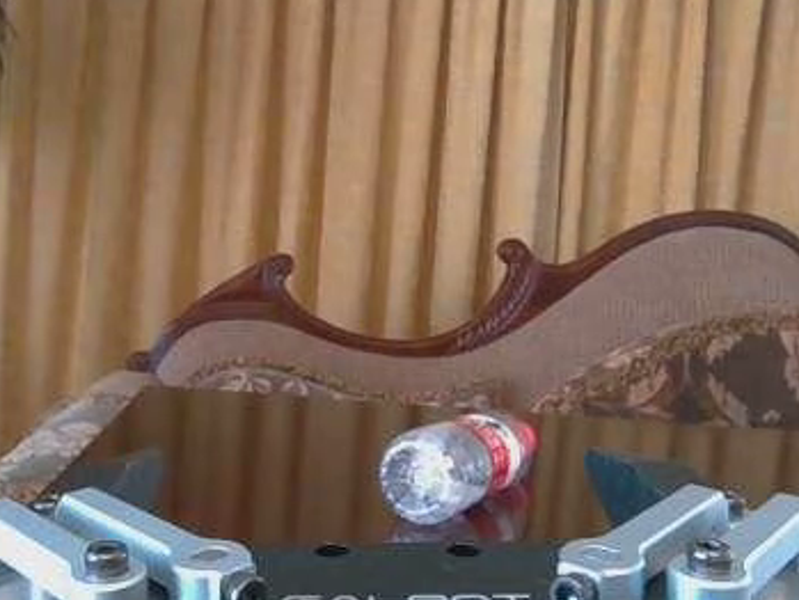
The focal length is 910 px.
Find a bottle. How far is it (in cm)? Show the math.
Location: (436, 468)
Edges: (438, 422), (477, 499)
Size in the image = √((477 − 438)² + (499 − 422)²) = 86 px
Real size ≈ 6.0 cm
Distance = focal length × real size / size in the image = 910 × 6.0 / 86 = 63.5 cm
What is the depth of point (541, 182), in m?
2.672
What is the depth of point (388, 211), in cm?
272.3
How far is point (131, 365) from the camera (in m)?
2.137
